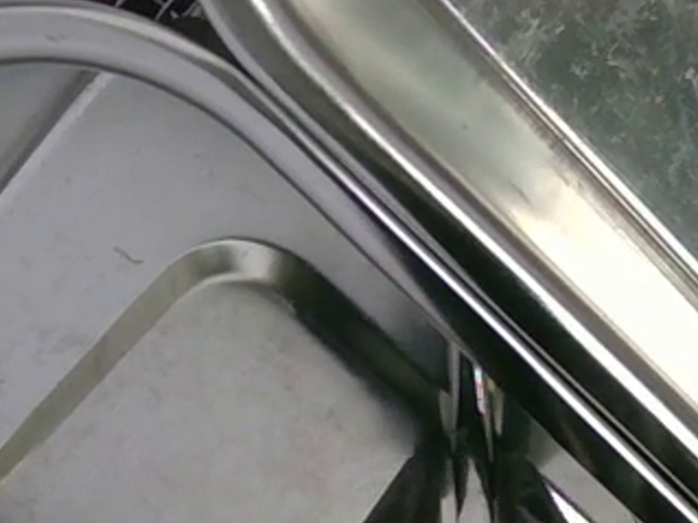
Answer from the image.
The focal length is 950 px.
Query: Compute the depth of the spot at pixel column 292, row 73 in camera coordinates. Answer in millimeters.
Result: Its depth is about 88 mm.
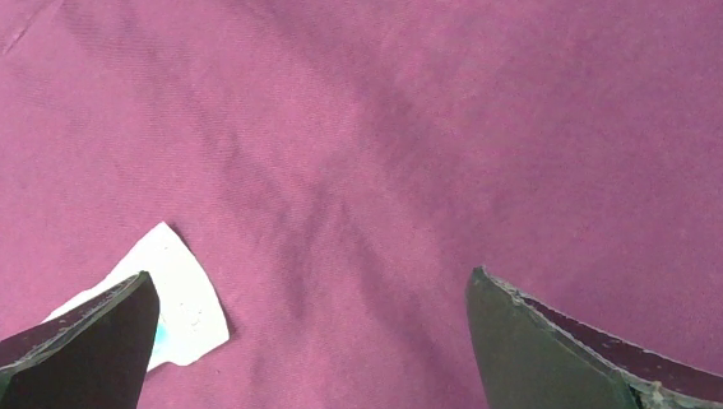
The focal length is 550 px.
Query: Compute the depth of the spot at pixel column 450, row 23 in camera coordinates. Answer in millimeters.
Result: Its depth is about 220 mm.
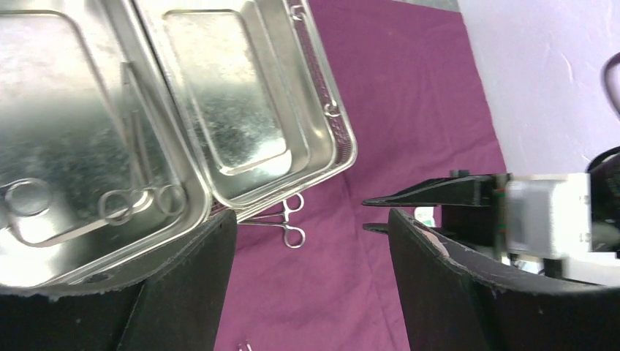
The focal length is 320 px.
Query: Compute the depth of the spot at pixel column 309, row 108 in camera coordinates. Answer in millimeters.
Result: Its depth is about 380 mm.
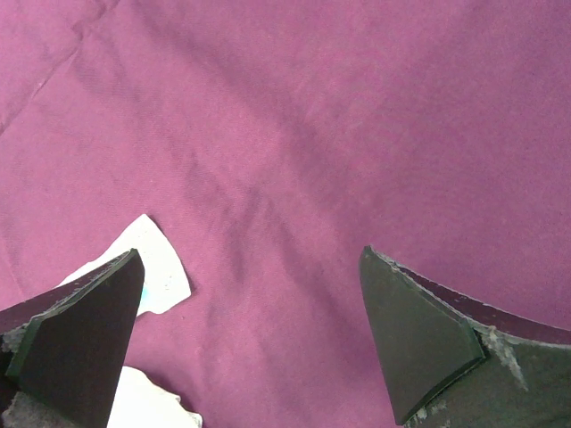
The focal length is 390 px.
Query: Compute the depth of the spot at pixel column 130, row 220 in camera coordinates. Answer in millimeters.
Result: Its depth is about 240 mm.
